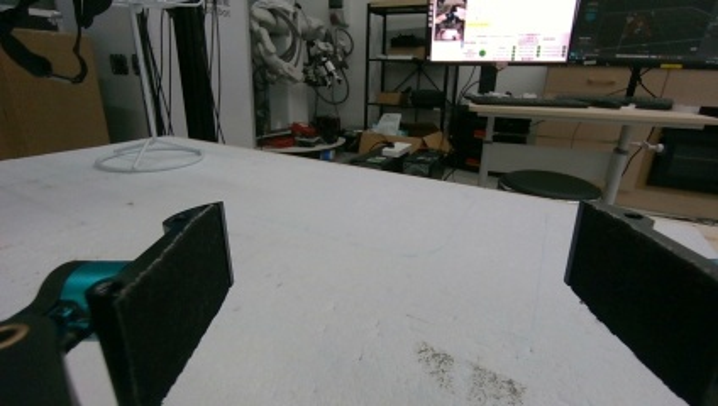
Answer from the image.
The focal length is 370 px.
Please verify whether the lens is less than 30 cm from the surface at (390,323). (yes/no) yes
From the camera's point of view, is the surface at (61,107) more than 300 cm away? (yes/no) no
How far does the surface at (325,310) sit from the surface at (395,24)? 322 cm
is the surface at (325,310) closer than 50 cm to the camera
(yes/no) yes
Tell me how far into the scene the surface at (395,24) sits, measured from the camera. 303 cm
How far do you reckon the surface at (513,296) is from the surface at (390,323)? 8 cm
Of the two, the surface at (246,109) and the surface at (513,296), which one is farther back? the surface at (246,109)
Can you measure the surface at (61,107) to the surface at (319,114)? 208 cm
